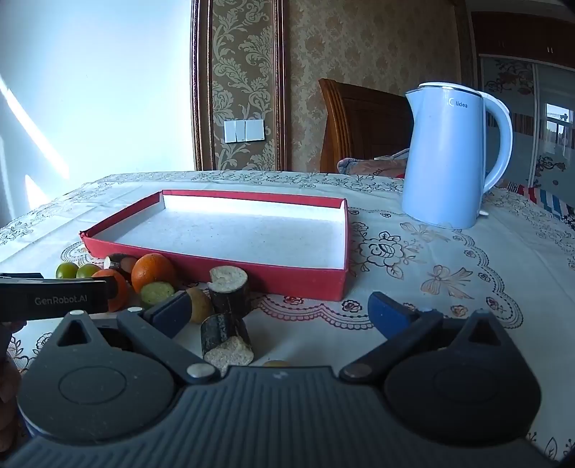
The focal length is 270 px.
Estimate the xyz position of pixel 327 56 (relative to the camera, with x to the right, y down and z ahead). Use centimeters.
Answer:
(25.0, -88.8, 116.5)

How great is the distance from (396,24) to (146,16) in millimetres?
1585

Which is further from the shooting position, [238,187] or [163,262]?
[238,187]

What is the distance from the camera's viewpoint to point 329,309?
8.68 inches

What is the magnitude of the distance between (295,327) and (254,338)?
34 millimetres

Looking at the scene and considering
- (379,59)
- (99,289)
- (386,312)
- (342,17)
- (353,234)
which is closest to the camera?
(386,312)

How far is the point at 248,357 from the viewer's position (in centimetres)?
15.8

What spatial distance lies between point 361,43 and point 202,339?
5.453ft

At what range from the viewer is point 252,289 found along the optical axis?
0.793 feet

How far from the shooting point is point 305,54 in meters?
1.10

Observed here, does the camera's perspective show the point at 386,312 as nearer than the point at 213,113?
Yes

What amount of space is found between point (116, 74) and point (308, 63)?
2.876ft

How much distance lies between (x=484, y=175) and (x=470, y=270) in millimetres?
219

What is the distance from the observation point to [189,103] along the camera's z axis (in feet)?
2.95

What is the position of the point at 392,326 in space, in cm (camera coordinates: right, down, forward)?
(4.6, 4.0, 9.6)

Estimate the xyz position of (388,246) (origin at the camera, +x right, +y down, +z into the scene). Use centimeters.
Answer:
(13.7, 2.3, 31.6)

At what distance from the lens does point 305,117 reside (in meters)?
1.22

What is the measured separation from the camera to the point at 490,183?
360 millimetres

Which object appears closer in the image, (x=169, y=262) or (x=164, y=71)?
(x=169, y=262)

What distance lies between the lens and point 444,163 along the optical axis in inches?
13.85

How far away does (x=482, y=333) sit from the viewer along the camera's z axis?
63mm

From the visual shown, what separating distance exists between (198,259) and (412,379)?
21.2 centimetres

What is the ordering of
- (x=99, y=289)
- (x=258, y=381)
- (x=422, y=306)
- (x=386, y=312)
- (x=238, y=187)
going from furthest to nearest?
(x=238, y=187), (x=422, y=306), (x=99, y=289), (x=386, y=312), (x=258, y=381)
